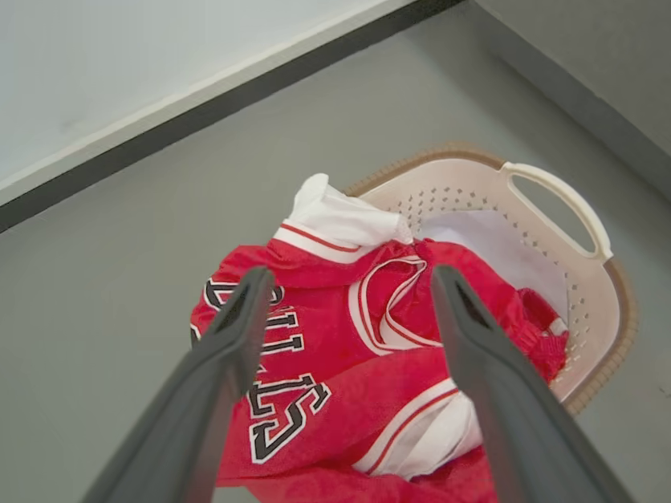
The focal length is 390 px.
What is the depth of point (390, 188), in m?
0.379
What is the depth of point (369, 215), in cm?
32.9
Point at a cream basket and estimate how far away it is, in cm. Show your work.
Pixel: (583, 294)
Edges: (423, 154), (625, 352)
Span in the image = √((625 - 423)² + (352 - 154)²) = 283 px
Actual span ≈ 22.7 cm
Distance from the camera = focal length × actual span / span in the image = 390 × 22.7 / 283 = 31.3 cm
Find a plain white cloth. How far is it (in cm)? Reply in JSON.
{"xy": [495, 245], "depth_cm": 41.0}
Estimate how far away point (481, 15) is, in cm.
52.3
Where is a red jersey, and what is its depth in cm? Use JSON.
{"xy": [327, 341], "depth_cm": 33.3}
